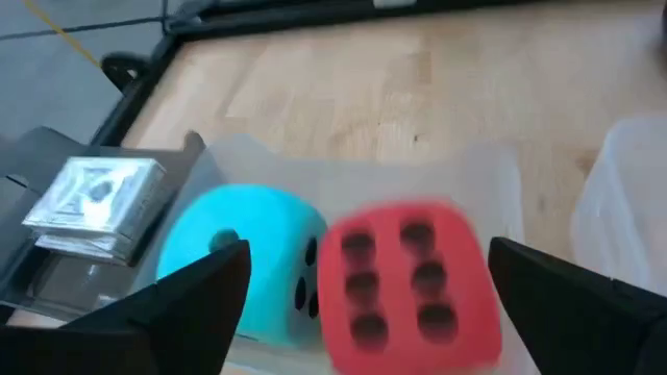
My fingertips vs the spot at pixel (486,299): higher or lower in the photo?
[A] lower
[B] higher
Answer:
B
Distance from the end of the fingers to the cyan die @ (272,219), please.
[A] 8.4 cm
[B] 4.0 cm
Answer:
A
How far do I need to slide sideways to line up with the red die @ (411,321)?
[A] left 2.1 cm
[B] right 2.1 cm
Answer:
B
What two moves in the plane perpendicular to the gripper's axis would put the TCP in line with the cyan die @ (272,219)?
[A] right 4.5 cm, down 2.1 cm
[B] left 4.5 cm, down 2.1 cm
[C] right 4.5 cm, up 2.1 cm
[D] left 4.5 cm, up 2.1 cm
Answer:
B
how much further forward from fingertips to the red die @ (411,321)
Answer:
1.8 cm
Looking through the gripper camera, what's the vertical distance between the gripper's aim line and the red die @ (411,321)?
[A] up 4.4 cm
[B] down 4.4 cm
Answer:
B
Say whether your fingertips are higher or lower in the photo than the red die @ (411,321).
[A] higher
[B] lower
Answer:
A
